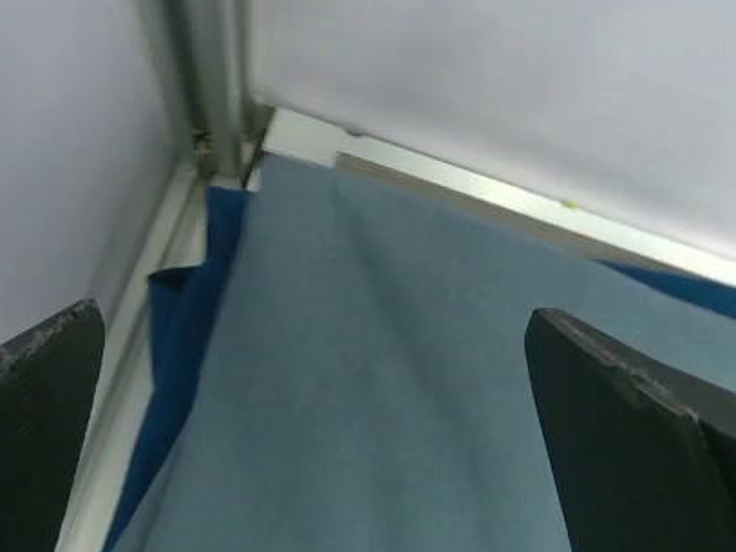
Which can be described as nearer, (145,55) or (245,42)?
(145,55)

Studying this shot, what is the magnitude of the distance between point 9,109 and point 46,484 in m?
0.076

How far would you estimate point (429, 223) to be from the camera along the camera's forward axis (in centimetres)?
24.7

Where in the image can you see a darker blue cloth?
(178, 339)

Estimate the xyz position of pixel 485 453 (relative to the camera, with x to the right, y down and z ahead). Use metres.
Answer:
(0.038, 0.057, 0.233)

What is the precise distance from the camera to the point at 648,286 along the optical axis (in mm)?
255

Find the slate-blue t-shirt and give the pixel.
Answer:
(373,428)

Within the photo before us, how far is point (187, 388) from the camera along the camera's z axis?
23.1cm

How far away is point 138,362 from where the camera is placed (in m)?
0.250

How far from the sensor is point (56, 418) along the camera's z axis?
123 mm

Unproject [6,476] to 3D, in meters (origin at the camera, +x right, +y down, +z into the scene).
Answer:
(-0.053, 0.030, 0.104)

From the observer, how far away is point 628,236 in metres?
0.290

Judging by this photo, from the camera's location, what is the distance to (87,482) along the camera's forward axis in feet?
0.778

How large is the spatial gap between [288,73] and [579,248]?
0.133m

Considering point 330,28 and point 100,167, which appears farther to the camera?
point 330,28

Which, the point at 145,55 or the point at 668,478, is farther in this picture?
the point at 145,55

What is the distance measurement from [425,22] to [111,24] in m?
0.092

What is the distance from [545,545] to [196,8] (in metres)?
0.194

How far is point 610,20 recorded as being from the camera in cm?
18.8
